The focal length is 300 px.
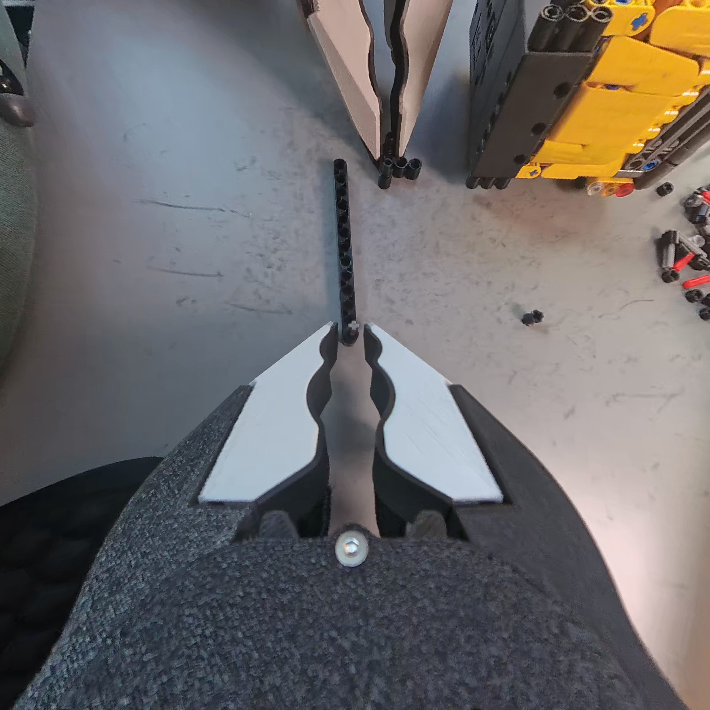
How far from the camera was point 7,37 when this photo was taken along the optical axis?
13.1 cm

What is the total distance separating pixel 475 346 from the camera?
0.541ft

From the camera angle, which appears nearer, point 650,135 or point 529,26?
point 529,26

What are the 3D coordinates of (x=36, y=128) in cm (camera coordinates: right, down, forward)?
(-16.9, -12.0, 15.8)

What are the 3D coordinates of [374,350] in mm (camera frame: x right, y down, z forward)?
(8, -2, 125)

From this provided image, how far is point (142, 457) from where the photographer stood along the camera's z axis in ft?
0.448

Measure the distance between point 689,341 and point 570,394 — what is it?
0.085 m

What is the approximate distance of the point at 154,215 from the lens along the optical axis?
0.519 ft

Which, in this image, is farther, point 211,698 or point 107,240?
point 107,240

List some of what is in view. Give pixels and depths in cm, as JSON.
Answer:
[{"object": "long black holed beam", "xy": [344, 246], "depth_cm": 16.3}]

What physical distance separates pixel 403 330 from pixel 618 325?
0.423 ft

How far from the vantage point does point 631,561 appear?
0.155 metres

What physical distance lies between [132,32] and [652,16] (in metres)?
0.250

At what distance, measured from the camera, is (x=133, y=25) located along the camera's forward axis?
17.3cm

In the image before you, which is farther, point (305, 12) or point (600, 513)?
point (600, 513)

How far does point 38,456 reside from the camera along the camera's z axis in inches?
5.35

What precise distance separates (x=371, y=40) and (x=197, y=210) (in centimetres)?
11.5

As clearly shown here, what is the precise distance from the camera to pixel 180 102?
6.65 inches
